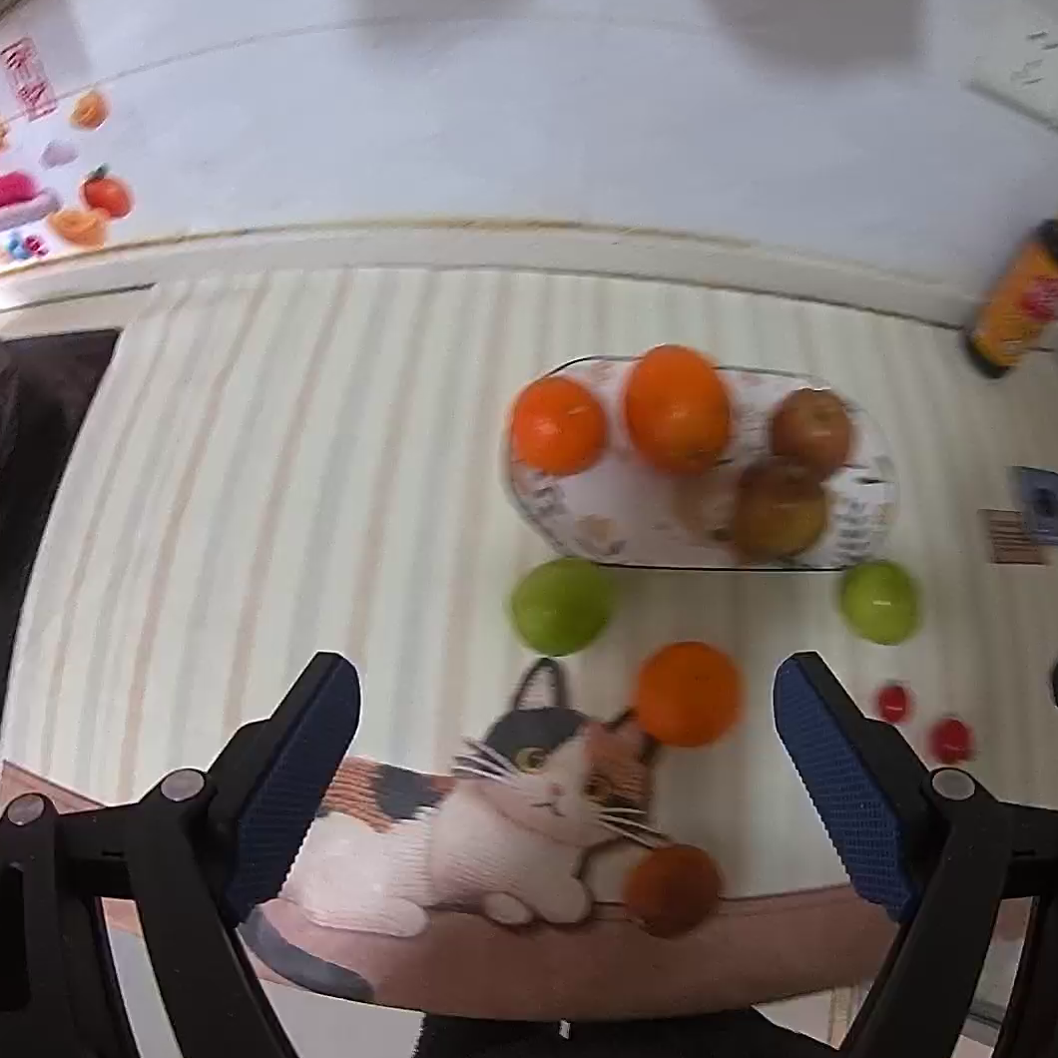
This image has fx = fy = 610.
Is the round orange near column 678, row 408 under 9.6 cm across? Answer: yes
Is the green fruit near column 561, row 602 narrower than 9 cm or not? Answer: yes
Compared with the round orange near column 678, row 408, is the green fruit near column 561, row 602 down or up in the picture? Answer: down
